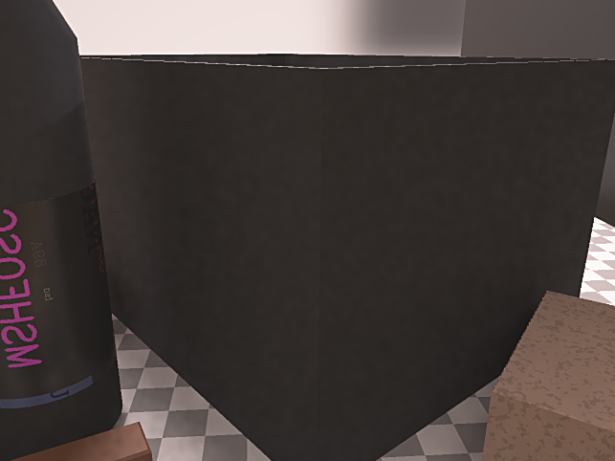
what's the real distance the spot at pixel x=47, y=51 to the box at pixel x=562, y=406
(Unit: cm) Digits only. -> 30.6
Estimate the distance from the camera to the box at pixel x=562, y=406. (Unit: cm) Digits only. -> 27.0
Quick one: depth of the spot at pixel x=47, y=51, in cm? Digits only. -> 25.7
How far does the camera sit from the spot at pixel x=482, y=61, in cm? Digits only. -> 48.0
closest to cam between the spot at pixel x=447, y=363 and the spot at pixel x=608, y=170? -> spot at pixel x=447, y=363
Who's farther from the camera here, the spot at pixel x=10, y=188 or the spot at pixel x=494, y=375? -> spot at pixel x=494, y=375
How far is it from the spot at pixel x=608, y=170 over to the spot at pixel x=447, y=363, in cm? Digits only. -> 62.9
